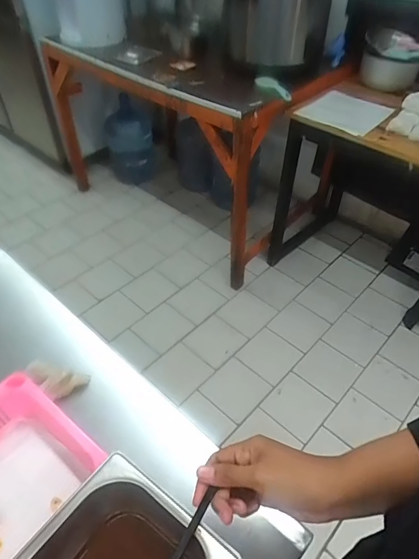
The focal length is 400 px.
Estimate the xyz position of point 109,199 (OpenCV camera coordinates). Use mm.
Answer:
(-526, -424, 2133)

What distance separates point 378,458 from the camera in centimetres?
35.1

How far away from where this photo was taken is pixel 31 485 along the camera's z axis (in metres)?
0.472

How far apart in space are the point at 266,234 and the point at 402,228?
62.6cm

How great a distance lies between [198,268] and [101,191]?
0.745 m

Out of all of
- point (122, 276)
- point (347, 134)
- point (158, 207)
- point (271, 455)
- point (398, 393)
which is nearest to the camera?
point (271, 455)

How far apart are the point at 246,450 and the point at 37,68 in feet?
6.641

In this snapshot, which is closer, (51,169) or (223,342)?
(223,342)

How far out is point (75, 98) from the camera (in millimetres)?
1831

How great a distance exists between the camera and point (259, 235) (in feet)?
6.075

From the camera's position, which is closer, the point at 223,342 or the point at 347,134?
the point at 347,134

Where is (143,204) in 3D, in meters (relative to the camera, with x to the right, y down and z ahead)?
(-0.343, -0.394, 2.109)

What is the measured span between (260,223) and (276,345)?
1.912 feet

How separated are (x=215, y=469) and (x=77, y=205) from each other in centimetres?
197.4

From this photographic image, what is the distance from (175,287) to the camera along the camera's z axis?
1738 millimetres

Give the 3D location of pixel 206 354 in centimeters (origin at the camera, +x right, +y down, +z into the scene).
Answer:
(-1.2, 27.9, 149.5)

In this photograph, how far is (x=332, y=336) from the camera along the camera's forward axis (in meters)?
1.563

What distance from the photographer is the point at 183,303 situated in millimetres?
1656

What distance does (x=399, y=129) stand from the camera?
1.197 m

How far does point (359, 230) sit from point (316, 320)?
0.601 meters

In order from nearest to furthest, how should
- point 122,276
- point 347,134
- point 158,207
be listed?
point 347,134 < point 122,276 < point 158,207

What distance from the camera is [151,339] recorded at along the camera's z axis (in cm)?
156.5

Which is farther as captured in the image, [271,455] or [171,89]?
[171,89]
